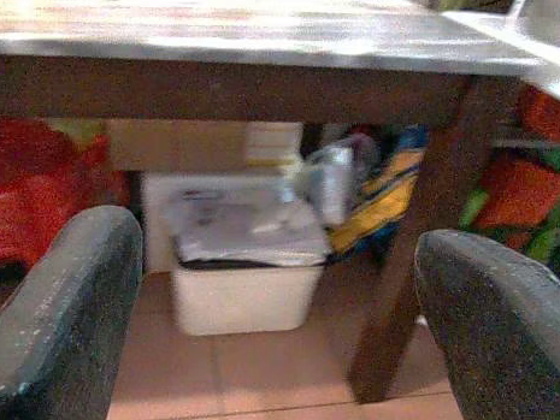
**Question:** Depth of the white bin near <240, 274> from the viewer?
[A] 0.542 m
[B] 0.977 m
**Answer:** B

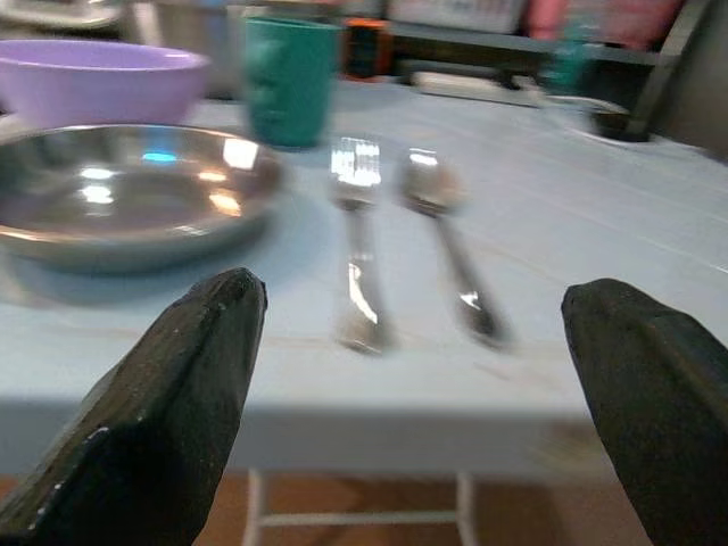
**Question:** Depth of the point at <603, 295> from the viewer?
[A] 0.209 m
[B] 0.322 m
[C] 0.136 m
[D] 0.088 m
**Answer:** D

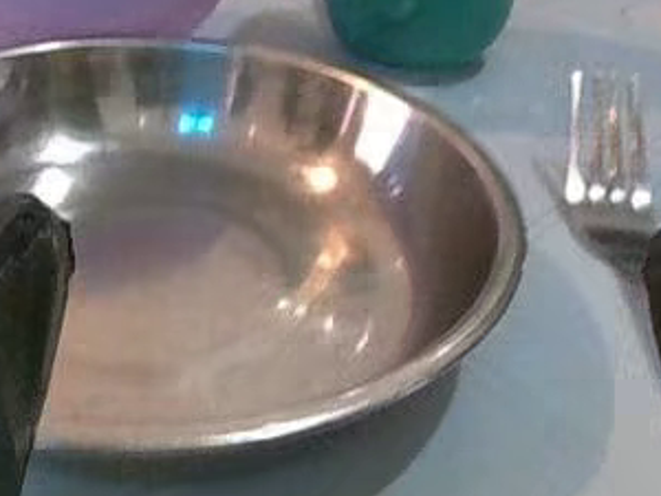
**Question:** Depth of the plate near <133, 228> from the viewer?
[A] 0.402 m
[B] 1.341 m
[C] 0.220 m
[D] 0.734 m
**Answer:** C

